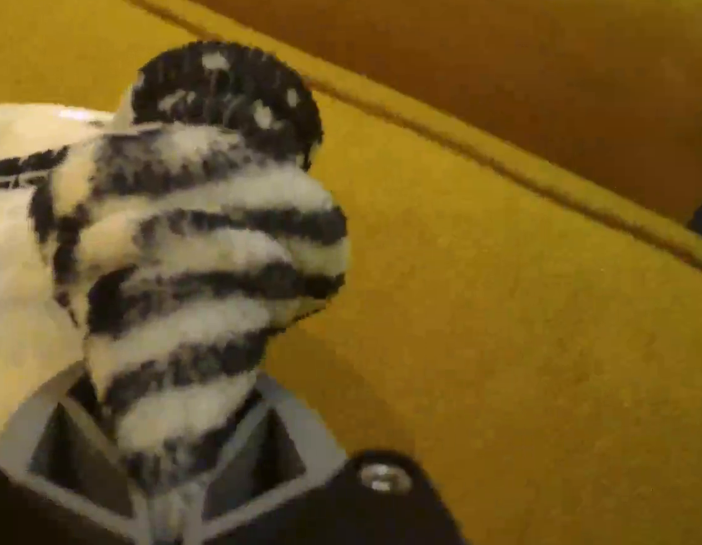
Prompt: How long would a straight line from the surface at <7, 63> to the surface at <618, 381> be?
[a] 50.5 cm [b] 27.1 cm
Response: b

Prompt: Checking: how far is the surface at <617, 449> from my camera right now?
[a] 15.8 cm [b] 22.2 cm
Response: b

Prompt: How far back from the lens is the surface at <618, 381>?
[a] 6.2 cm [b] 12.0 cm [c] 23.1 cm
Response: c

